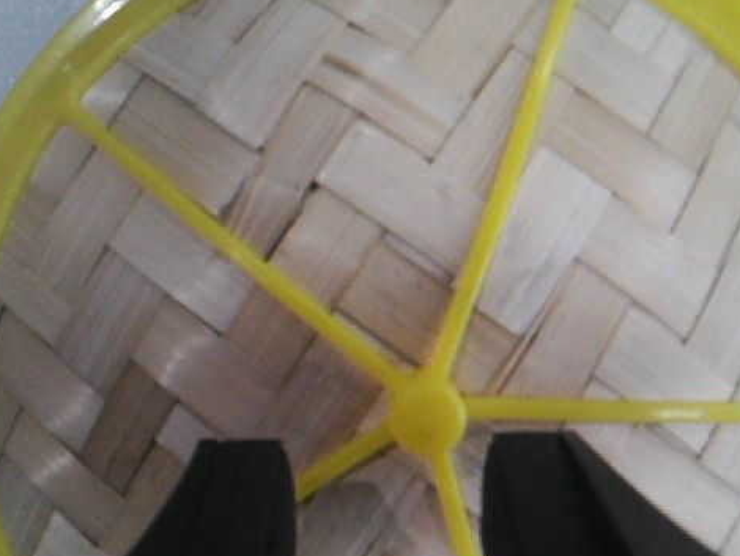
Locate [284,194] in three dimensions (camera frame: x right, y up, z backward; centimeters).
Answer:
(-1.7, 1.7, -15.6)

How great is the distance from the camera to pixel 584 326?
152mm

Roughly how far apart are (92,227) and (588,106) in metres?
0.106

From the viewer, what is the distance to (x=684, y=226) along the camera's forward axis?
0.158m

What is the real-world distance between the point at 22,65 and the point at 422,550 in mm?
148

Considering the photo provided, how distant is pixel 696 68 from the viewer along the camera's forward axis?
16.5cm

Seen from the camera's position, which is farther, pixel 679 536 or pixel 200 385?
pixel 200 385

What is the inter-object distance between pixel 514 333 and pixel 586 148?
1.60 inches

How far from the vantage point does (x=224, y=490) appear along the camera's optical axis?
0.097m

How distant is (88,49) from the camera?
0.170m

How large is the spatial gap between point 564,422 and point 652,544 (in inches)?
2.70

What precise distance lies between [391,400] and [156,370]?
4.9 cm

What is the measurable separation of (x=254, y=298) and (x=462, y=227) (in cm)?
4.3

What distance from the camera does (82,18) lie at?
171 millimetres

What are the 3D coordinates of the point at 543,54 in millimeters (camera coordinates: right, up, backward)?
(36, 46, -161)

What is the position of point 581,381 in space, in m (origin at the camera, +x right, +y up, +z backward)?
(0.041, -0.020, -0.151)

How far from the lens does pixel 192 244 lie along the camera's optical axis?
0.515 ft

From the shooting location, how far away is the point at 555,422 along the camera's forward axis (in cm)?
15.0

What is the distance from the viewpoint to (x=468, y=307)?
0.486 feet

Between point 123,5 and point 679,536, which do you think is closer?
point 679,536

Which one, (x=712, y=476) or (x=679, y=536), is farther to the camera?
(x=712, y=476)
